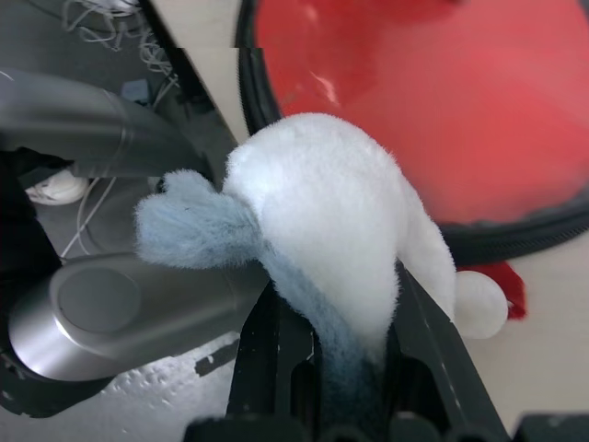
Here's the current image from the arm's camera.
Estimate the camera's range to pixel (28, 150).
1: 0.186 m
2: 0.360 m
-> 2
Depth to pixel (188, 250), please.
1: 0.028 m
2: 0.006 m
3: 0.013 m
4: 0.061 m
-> 4
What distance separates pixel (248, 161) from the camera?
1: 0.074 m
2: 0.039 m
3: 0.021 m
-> 1
